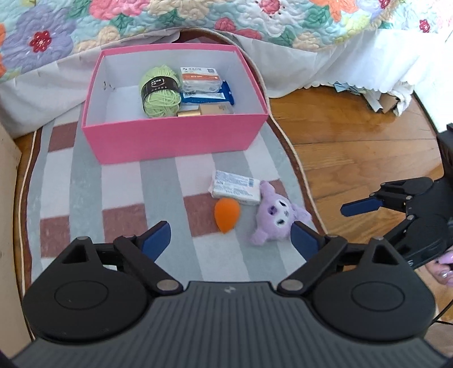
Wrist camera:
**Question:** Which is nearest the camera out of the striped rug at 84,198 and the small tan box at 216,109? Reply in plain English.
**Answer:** Between the striped rug at 84,198 and the small tan box at 216,109, the lens is nearest to the striped rug.

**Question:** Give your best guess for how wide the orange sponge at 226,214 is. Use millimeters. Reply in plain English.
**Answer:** Side to side, the width of the orange sponge at 226,214 is about 38 millimeters.

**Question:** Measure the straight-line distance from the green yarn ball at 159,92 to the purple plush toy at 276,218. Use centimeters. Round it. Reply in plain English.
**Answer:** The purple plush toy at 276,218 lies at a distance from the green yarn ball at 159,92 of about 28 centimeters.

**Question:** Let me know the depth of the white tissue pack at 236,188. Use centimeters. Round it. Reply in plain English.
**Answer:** The range from the camera to the white tissue pack at 236,188 is 34 centimeters.

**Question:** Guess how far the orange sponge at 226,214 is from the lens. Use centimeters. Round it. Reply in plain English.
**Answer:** The orange sponge at 226,214 lies at roughly 31 centimeters from the camera.

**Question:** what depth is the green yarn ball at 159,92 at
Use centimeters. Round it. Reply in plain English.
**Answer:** The z-distance from the camera to the green yarn ball at 159,92 is 33 centimeters.

